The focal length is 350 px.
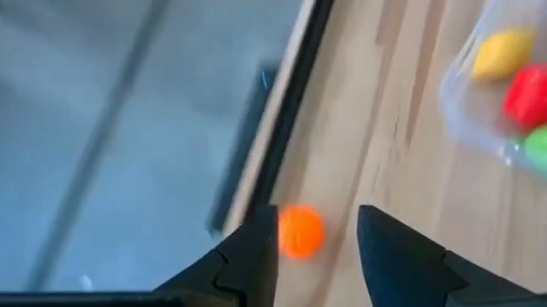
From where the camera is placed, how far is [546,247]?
302 millimetres

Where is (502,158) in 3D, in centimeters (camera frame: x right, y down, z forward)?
(23.0, 0.5, 33.7)

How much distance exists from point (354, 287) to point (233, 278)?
32.7 cm

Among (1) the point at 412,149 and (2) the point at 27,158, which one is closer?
(1) the point at 412,149

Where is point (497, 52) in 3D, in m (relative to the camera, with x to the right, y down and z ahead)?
(0.225, -0.102, 0.338)

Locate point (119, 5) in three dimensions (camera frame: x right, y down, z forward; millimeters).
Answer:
(-821, -789, 1922)

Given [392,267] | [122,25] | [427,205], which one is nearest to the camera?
[392,267]

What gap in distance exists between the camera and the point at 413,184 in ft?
1.181

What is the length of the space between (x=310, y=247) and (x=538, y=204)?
0.226m

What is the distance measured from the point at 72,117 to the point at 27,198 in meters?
0.441

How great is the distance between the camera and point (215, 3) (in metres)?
1.691

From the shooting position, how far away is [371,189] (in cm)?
37.5

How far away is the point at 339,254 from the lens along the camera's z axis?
369 millimetres

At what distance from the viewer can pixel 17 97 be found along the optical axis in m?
1.982

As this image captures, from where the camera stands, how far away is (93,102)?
175.8cm

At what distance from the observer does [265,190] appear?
1.350 ft

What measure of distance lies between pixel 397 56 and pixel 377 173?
142mm

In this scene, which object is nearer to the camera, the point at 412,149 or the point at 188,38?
the point at 412,149

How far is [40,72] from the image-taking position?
6.485ft

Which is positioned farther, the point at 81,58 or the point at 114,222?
the point at 81,58

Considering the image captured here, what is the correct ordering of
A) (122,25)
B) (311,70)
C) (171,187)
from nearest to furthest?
(311,70)
(171,187)
(122,25)

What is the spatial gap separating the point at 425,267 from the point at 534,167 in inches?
13.17

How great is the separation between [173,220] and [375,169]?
45.74 inches
